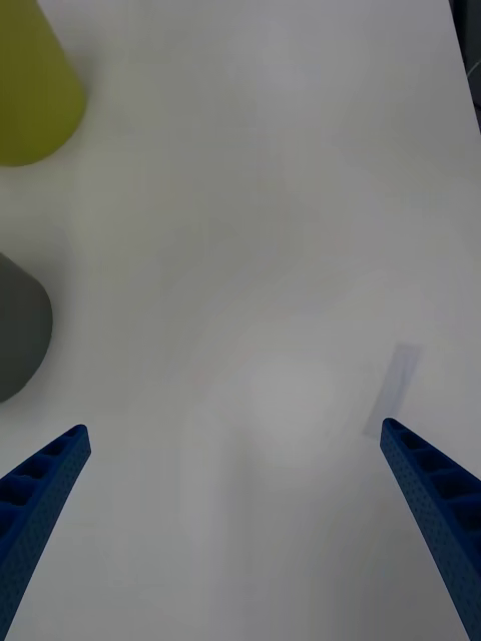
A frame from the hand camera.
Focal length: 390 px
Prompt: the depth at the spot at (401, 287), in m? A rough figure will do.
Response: 0.36 m

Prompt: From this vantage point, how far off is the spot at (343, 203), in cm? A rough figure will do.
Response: 39 cm

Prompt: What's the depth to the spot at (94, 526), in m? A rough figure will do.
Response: 0.34 m

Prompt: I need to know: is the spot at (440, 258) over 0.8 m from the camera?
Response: nope

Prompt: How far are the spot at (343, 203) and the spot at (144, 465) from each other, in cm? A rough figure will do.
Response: 31 cm

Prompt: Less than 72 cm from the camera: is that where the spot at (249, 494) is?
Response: yep

